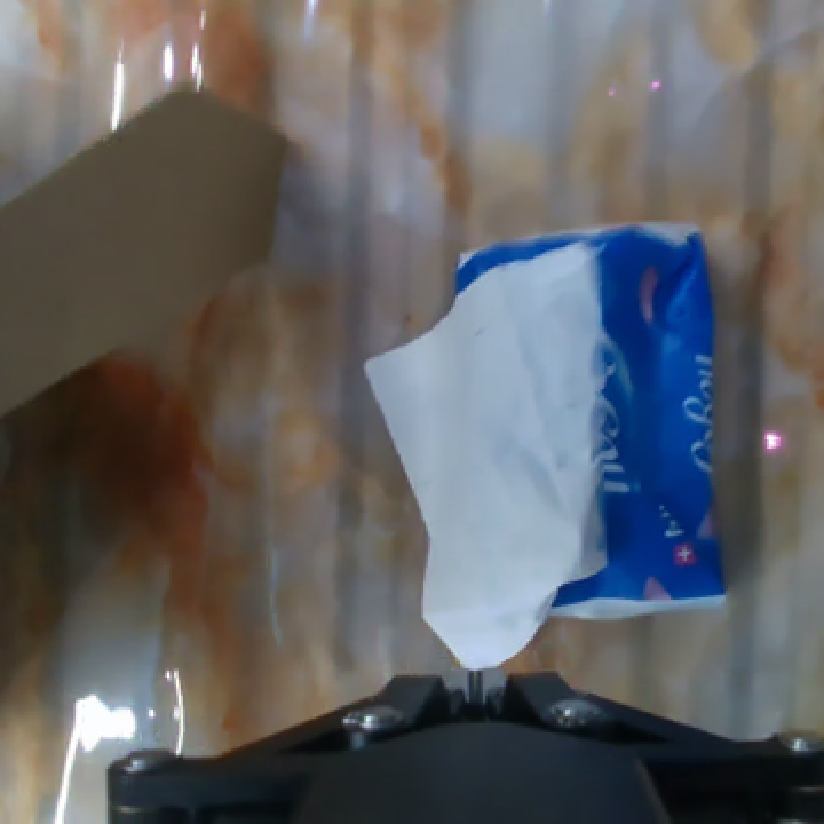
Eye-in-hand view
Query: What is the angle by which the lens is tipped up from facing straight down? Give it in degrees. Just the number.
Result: 7
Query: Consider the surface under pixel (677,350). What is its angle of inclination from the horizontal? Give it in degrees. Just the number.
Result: 7
